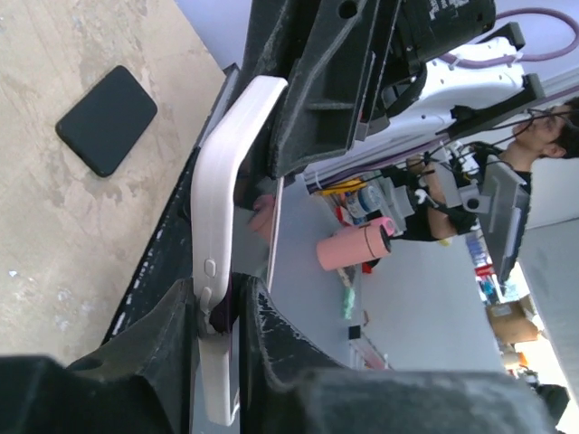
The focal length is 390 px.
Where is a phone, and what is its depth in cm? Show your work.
Position in the image: (101, 127)
Edge pixels: (85, 95), (134, 144)
Apparent size = sqrt((134 - 85)^2 + (144 - 95)^2) = 69 px
Actual size: about 7.1 cm
Distance = focal length * actual size / apparent size = 390 * 7.1 / 69 = 40.1 cm
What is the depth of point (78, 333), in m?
0.33
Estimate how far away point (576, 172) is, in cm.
245.6
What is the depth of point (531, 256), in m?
2.72
